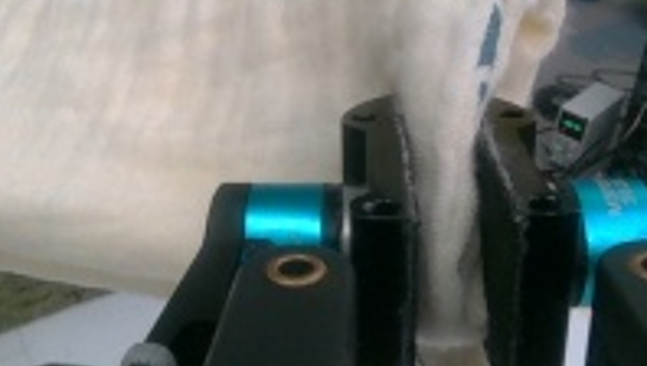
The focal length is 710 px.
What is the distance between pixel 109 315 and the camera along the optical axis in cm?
38.6

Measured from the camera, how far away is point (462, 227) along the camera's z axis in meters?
0.092

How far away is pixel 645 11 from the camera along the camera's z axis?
2654 mm

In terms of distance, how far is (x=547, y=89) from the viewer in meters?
2.040

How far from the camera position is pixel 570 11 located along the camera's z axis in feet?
8.548

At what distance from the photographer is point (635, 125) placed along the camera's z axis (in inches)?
60.60

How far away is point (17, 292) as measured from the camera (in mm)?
364

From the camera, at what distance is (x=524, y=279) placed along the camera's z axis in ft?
0.259

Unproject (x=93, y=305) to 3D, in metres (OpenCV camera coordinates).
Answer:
(-0.122, 0.065, 0.391)

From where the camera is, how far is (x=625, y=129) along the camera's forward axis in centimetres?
157.5

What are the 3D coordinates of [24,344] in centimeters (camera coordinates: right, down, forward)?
(-14.9, 8.0, 36.8)
